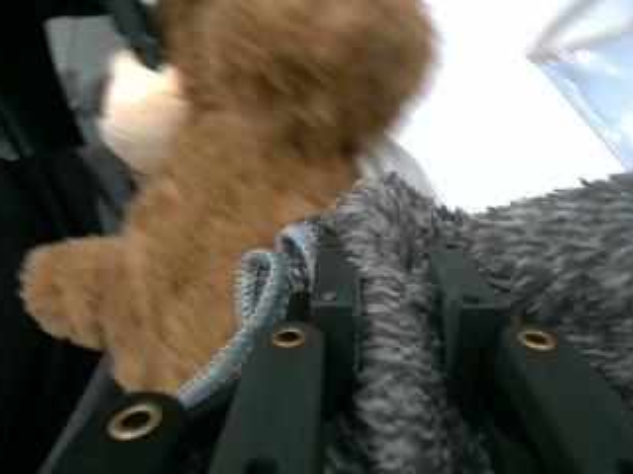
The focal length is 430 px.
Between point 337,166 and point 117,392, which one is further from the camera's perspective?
point 117,392

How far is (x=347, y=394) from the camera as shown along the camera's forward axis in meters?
0.076

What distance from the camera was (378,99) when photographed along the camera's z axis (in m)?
0.159

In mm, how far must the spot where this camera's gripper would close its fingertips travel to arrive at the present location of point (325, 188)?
62

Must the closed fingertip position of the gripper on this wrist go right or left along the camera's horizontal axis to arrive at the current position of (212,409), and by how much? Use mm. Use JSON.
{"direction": "left", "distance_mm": 32}

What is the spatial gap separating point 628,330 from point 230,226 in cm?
12.7

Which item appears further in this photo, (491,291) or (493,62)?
(493,62)

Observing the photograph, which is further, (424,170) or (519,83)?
(519,83)

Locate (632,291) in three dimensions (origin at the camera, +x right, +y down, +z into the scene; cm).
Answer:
(6.9, 1.2, 8.9)

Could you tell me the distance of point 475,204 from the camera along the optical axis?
255 millimetres

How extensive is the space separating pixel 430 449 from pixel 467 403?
0.012 metres

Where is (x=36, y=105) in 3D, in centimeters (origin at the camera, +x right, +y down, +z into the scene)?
(-30.8, -14.6, 49.2)

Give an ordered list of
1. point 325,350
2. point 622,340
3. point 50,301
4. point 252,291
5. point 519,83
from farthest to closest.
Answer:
point 519,83
point 50,301
point 252,291
point 622,340
point 325,350

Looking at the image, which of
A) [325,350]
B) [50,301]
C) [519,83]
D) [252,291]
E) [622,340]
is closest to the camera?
[325,350]

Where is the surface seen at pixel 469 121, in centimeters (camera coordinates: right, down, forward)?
(10.6, -8.0, 28.9)

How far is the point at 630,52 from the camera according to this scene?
0.305 meters

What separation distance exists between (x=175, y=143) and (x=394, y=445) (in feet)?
0.532

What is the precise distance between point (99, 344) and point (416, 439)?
0.177 m

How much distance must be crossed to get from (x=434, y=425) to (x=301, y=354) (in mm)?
27

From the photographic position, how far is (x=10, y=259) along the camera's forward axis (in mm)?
313

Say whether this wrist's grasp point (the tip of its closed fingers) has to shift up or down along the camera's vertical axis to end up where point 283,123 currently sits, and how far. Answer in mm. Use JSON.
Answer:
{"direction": "up", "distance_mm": 51}

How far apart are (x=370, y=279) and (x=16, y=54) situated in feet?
1.671

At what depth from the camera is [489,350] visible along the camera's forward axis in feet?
0.238

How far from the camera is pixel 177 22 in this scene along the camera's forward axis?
199 mm

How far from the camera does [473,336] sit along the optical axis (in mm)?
73

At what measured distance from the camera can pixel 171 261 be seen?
16.5 centimetres

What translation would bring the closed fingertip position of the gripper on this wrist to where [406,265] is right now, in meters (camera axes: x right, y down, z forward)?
(0.004, 0.000, -0.015)
